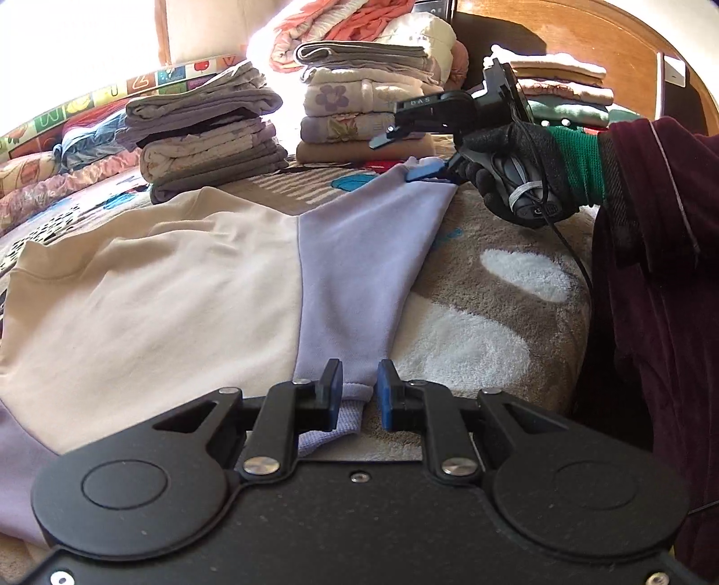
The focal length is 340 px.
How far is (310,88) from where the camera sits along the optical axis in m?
0.483

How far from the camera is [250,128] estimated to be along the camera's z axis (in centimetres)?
48.8

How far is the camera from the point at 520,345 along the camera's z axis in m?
0.203

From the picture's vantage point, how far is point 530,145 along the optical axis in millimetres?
239

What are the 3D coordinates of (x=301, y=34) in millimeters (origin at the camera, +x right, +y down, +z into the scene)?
(-182, -772, 786)

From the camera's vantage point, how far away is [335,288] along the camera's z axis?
24.3 cm

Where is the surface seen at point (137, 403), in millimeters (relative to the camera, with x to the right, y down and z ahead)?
(-135, 68, 162)

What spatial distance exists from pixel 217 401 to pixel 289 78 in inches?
38.99

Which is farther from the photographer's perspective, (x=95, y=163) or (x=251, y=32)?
(x=251, y=32)

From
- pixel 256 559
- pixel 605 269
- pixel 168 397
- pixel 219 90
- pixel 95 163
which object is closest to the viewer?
pixel 256 559

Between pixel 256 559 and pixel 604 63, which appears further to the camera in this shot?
pixel 604 63

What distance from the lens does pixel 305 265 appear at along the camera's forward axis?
26.7cm

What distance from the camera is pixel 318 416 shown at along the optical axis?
9.7 centimetres

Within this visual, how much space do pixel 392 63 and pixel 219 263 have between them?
45.4 cm

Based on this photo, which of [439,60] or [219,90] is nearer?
[219,90]

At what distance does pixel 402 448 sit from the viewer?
15.2cm

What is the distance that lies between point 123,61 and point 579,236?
6.258 feet

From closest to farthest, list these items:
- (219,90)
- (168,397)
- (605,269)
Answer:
(168,397)
(605,269)
(219,90)

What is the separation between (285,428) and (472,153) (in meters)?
0.300

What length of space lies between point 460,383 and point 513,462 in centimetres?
13.1

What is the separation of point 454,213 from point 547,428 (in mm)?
319

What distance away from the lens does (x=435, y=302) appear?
0.792 feet

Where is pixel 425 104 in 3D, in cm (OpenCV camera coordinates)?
(6.0, -17.5, 27.7)
